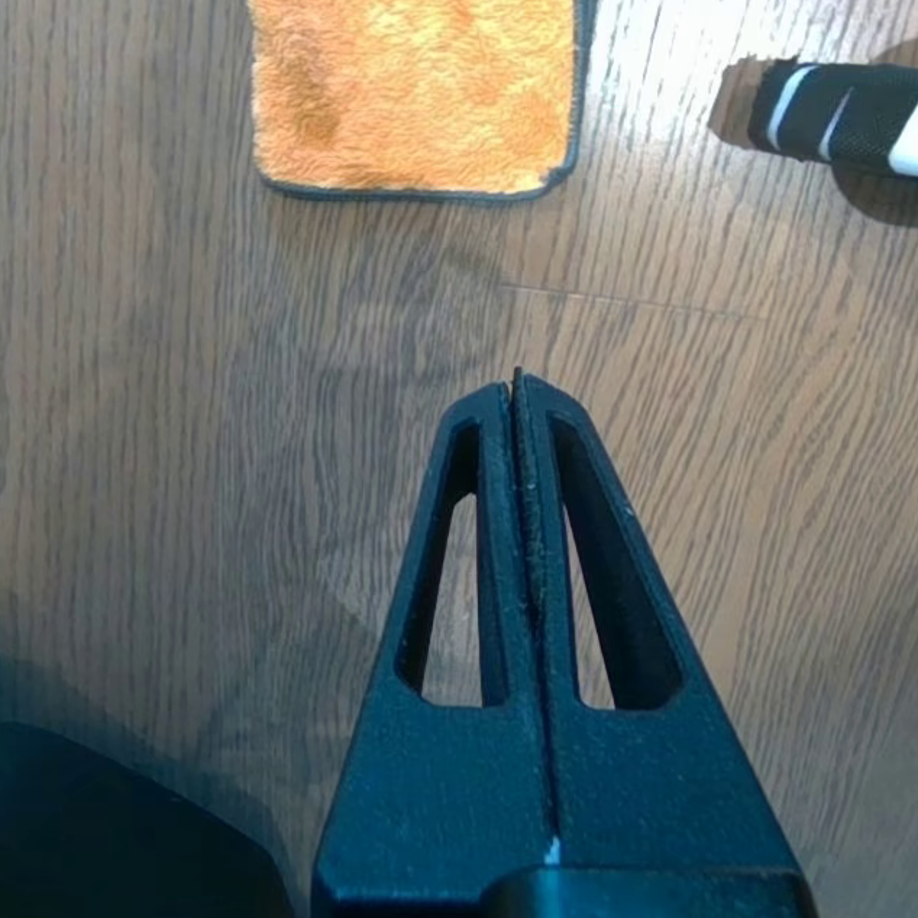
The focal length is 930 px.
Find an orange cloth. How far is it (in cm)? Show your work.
Pixel: (414, 52)
Endpoints: (254, 61), (585, 61)
Span in the image = 585 - 254 = 331 px
Physical span ≈ 14.0 cm
Distance = focal length * physical span / span in the image = 930 * 14.0 / 331 = 39.3 cm
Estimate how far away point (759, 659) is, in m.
0.500
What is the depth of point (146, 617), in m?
0.507
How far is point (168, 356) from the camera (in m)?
0.451
